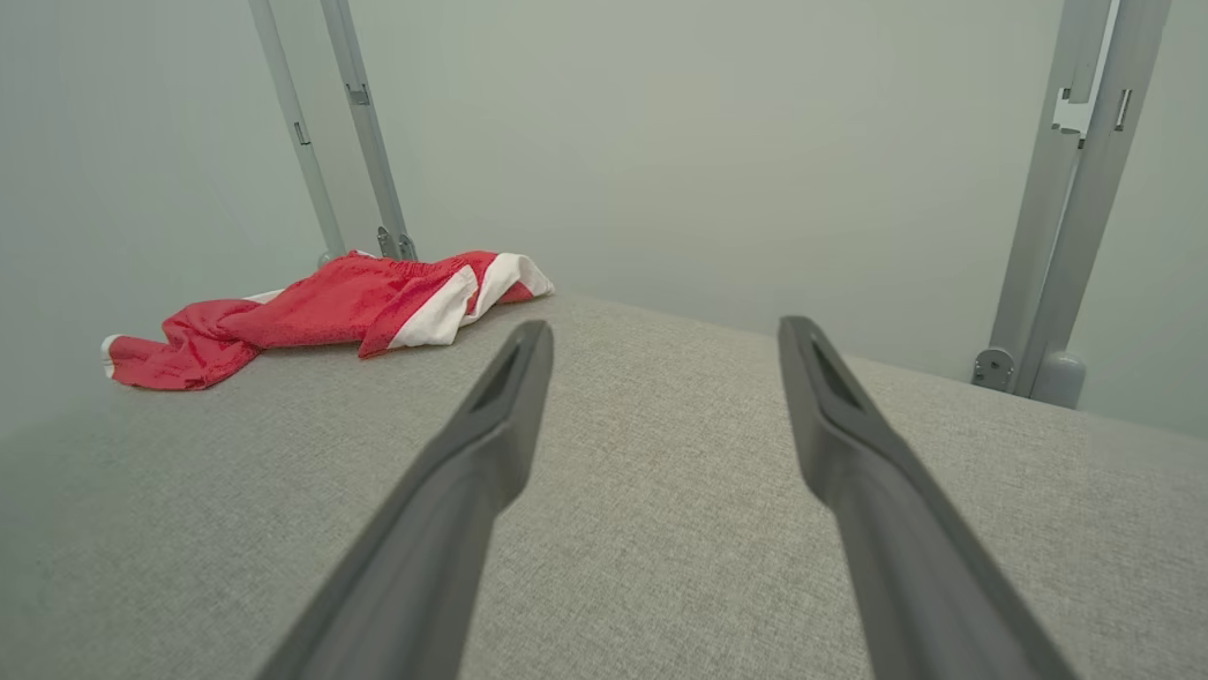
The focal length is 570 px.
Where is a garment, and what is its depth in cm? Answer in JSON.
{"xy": [334, 309], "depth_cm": 41.8}
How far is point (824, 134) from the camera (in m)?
0.606
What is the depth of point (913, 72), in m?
0.541
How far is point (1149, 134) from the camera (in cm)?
47.0
